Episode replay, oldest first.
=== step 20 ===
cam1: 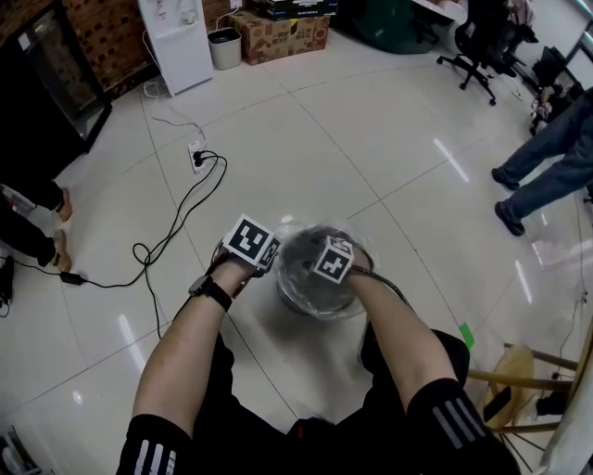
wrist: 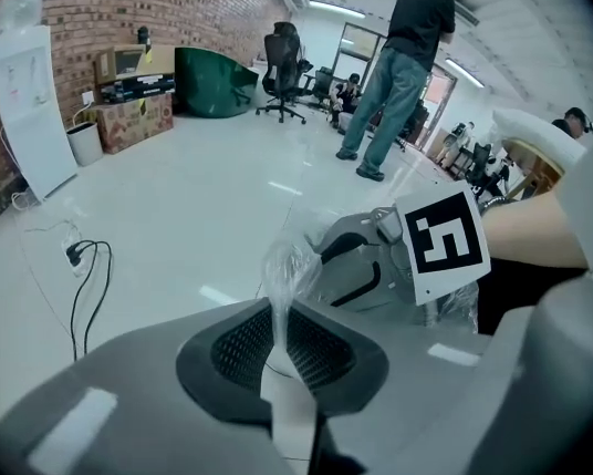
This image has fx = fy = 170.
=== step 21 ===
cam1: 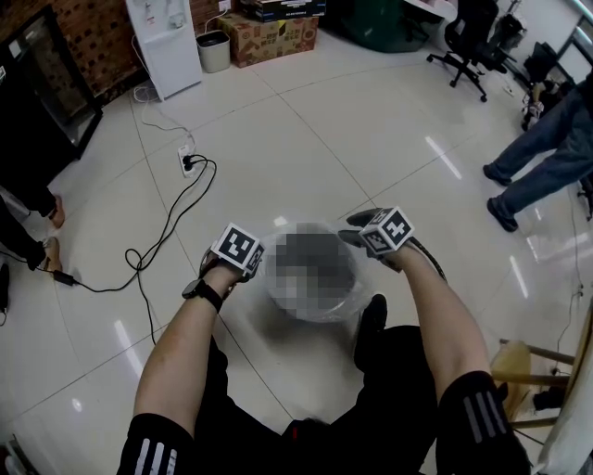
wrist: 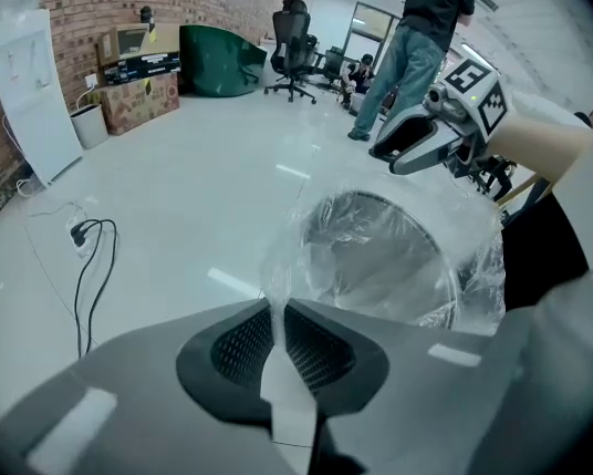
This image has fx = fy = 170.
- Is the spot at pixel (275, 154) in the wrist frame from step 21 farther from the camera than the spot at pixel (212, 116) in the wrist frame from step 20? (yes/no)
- No
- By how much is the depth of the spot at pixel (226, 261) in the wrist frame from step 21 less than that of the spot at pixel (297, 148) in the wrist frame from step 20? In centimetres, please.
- 86.8 cm
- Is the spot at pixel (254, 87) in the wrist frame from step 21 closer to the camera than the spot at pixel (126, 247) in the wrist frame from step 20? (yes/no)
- No
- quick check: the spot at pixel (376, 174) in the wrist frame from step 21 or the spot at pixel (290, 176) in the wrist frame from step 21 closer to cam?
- The spot at pixel (290, 176) in the wrist frame from step 21
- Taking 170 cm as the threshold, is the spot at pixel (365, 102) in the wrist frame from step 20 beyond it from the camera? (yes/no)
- No
